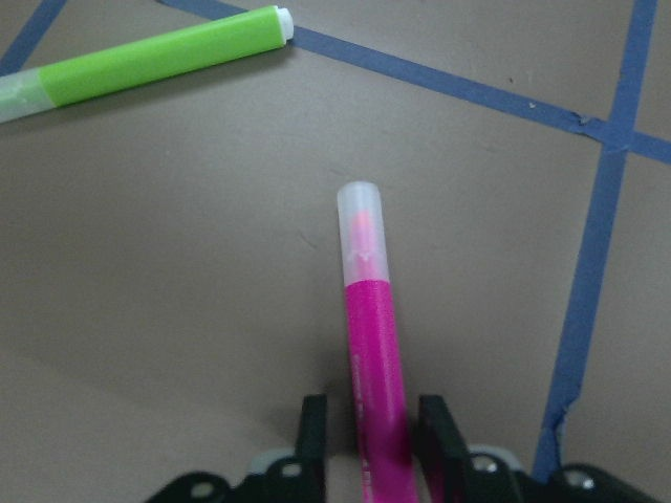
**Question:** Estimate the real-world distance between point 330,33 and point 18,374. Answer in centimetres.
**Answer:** The estimated distance from point 18,374 to point 330,33 is 17.4 cm.

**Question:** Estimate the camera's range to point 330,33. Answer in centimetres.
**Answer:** The picture puts point 330,33 at a depth of 20.6 cm.

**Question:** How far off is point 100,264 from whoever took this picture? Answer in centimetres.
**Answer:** The depth of point 100,264 is 17.3 cm.

